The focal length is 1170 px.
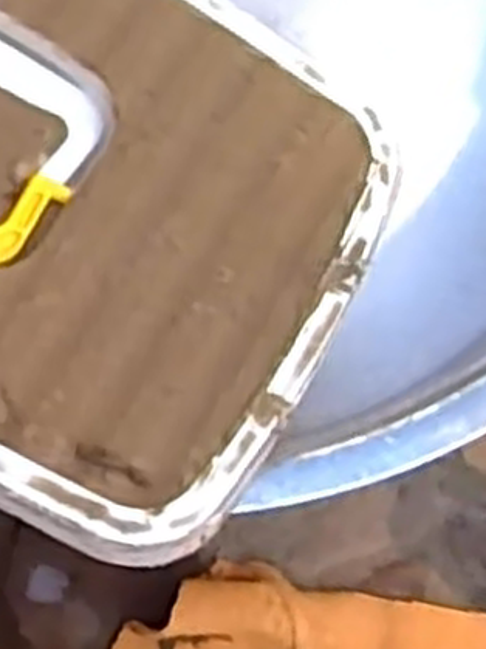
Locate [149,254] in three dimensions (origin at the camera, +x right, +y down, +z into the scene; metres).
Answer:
(-0.042, -0.031, 0.520)

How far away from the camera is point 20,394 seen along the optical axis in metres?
0.482

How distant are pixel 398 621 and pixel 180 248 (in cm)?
26.0

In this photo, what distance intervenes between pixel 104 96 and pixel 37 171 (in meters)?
0.047

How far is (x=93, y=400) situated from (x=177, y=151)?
0.129 m

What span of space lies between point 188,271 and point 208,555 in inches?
8.06

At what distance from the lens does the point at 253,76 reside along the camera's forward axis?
22.40 inches

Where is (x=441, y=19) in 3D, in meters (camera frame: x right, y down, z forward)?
(0.112, -0.172, 0.678)

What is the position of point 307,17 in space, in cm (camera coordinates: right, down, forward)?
(3.6, -17.4, 67.9)

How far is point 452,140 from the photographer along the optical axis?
66.0cm

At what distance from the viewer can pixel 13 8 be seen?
54.6 centimetres

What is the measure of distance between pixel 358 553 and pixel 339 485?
160 millimetres

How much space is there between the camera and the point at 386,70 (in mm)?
671

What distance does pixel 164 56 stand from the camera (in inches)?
21.97

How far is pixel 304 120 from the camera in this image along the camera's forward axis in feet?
1.859

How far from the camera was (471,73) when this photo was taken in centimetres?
66.6

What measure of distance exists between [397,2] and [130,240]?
0.259 m

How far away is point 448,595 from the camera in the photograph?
0.657 metres
